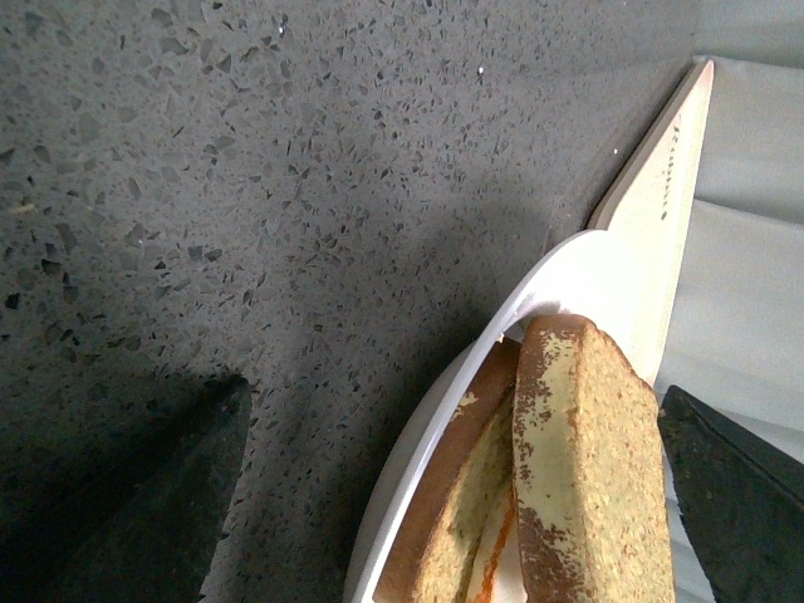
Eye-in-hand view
The straight-line distance between the gripper tips and the plate at 584,277 is 92 mm.
